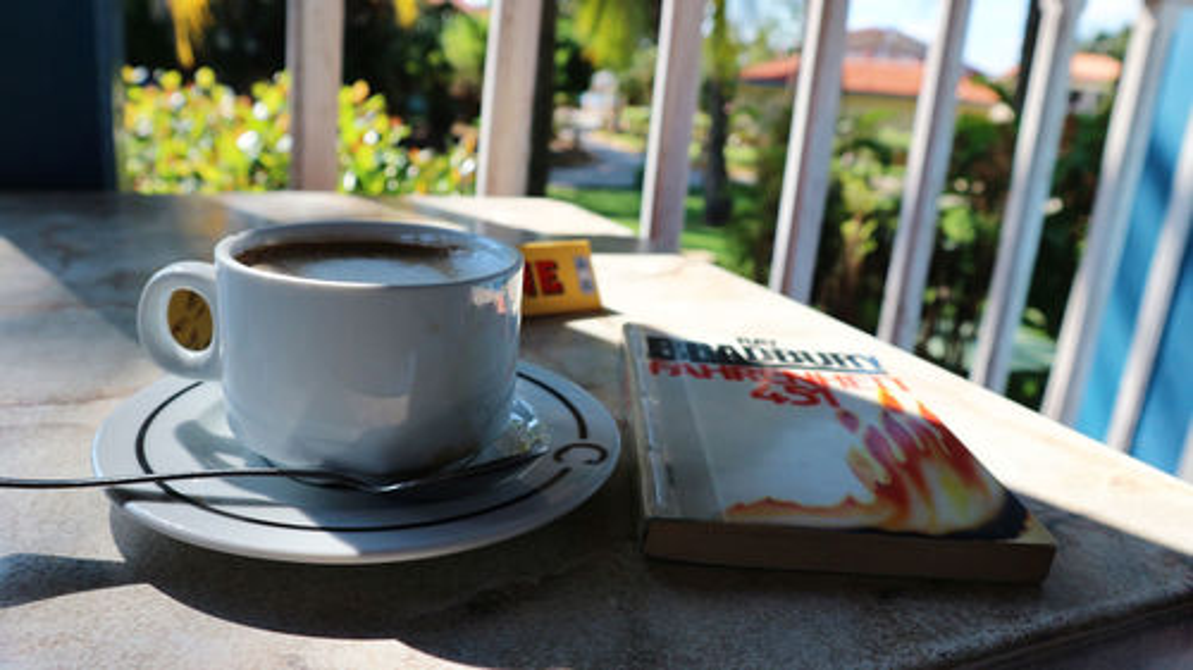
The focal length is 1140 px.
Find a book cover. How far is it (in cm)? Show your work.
Position in the image: (812, 463)
Edges: (631, 396), (1051, 549)
Size in the image = sqrt((1051 - 631)^2 + (549 - 396)^2) = 447 px
Real size ≈ 12.4 cm
Distance from the camera = focal length * real size / size in the image = 1140 * 12.4 / 447 = 31.6 cm
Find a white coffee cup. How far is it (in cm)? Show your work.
Position in the image: (354, 342)
Edges: (139, 323), (516, 356)
Size in the image = sqrt((516 - 139)^2 + (356 - 323)^2) = 378 px
Real size ≈ 9.8 cm
Distance from the camera = focal length * real size / size in the image = 1140 * 9.8 / 378 = 29.6 cm
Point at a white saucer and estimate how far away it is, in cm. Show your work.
Position in the image: (340, 511)
Edges: (96, 473), (607, 478)
Size in the image = sqrt((607 - 96)^2 + (478 - 473)^2) = 511 px
Real size ≈ 13.0 cm
Distance from the camera = focal length * real size / size in the image = 1140 * 13.0 / 511 = 29.0 cm
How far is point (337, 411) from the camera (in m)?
0.29
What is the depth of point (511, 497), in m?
0.30
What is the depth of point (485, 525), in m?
0.28
